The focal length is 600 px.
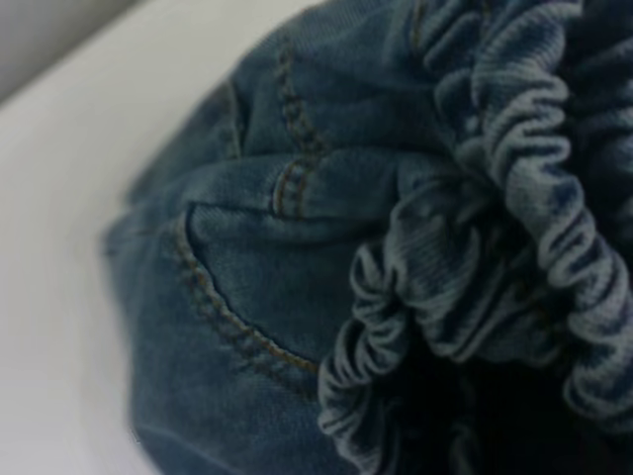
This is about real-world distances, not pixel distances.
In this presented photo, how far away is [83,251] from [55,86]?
9.2cm

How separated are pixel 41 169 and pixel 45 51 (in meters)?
0.069

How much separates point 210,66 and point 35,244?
0.403 ft

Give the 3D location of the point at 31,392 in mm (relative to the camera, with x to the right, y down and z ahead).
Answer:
(-127, 64, 266)

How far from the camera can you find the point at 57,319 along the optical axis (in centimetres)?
27.4

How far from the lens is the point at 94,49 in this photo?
12.49 inches

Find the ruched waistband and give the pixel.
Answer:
[514,188]

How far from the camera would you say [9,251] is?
283 millimetres

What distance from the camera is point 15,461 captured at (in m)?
0.257

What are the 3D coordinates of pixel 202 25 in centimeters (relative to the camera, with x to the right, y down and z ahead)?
(-6.4, -11.6, 32.3)

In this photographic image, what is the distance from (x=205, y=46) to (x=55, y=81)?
7.8 centimetres

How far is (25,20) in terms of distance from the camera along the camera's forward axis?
0.321 meters

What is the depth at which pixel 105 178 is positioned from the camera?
0.295 m

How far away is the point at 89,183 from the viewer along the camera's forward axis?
0.294 metres

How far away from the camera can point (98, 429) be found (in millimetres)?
261
